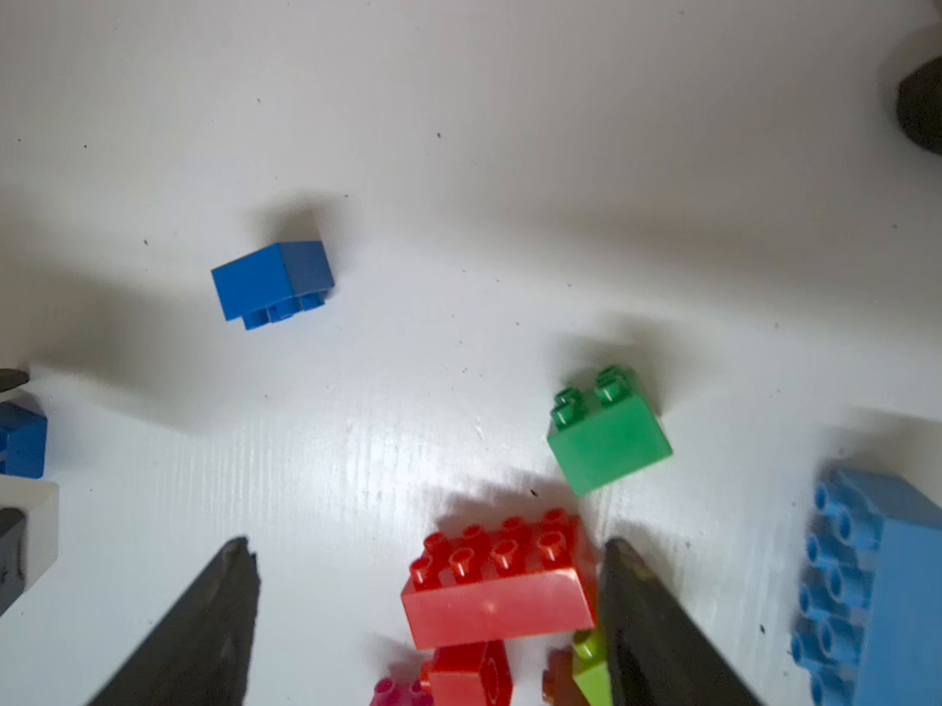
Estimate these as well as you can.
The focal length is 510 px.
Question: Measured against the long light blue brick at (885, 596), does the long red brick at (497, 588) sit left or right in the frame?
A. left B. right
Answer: A

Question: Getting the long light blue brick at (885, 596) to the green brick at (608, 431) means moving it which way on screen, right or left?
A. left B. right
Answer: A

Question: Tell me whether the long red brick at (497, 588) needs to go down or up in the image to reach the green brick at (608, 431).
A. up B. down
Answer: A

